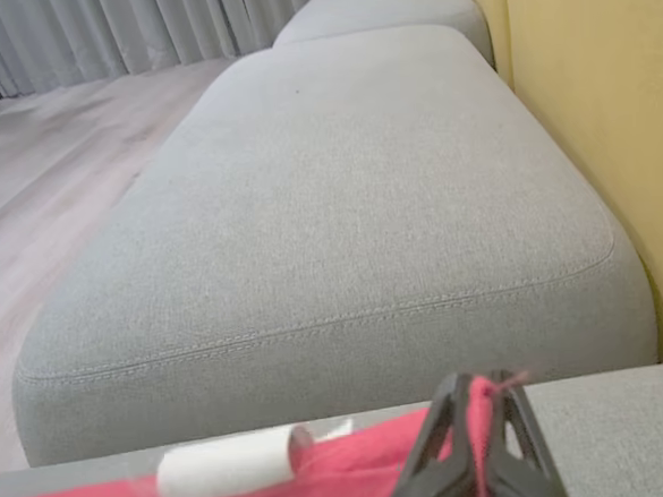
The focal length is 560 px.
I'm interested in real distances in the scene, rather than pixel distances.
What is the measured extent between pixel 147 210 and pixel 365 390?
336mm

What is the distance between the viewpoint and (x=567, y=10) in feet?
2.325

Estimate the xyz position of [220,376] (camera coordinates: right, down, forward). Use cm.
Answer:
(-8.4, 10.0, 45.4)

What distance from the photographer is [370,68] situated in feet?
3.238

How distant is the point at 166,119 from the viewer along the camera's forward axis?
8.442 feet

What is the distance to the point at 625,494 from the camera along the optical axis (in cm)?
20.1

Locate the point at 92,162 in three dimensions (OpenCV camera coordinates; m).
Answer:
(-0.803, -0.281, 2.257)

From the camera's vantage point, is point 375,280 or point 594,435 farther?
point 375,280

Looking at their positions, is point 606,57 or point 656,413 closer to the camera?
point 656,413

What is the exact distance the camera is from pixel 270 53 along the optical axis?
1.300 meters

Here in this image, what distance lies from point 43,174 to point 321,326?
6.784ft

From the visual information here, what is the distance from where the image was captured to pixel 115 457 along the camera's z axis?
362 mm

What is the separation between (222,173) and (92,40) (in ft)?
10.762

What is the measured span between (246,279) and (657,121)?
14.18 inches

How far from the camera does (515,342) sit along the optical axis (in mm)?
421

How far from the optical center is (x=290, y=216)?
550 mm

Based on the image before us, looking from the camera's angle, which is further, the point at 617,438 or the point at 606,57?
the point at 606,57
